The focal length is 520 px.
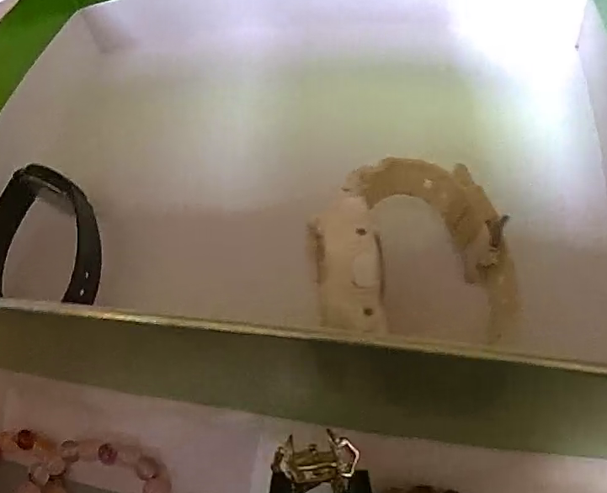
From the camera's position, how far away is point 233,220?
201 mm

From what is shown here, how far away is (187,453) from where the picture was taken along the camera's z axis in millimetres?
154

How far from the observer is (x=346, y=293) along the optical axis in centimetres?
13.4

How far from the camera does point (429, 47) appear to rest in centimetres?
24.0

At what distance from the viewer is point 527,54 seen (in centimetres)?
22.9

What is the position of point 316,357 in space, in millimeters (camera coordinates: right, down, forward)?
(3, 21, 97)

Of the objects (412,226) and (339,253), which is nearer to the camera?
(339,253)

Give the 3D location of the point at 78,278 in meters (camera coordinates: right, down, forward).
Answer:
(-0.084, 0.009, 0.182)

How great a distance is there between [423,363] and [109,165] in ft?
0.64

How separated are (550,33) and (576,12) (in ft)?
0.06

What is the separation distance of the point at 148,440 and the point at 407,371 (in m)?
0.10

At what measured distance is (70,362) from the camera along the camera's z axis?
0.14m

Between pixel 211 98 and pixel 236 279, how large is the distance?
0.11 m

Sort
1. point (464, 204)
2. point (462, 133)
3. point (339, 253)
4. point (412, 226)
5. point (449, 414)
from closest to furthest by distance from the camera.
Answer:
point (449, 414) → point (339, 253) → point (464, 204) → point (412, 226) → point (462, 133)

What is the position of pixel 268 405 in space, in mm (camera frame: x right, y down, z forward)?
(-10, 44, 141)

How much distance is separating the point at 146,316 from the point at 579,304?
137 mm

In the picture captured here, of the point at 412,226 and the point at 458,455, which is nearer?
the point at 458,455

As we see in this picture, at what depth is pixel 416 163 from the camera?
0.16 meters

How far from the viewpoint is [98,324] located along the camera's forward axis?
105 mm

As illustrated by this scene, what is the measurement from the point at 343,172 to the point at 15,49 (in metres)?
0.18

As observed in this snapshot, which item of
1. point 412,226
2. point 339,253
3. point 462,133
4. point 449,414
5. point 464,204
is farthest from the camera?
point 462,133

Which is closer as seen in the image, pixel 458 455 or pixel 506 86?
pixel 458 455

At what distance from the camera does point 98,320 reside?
102mm
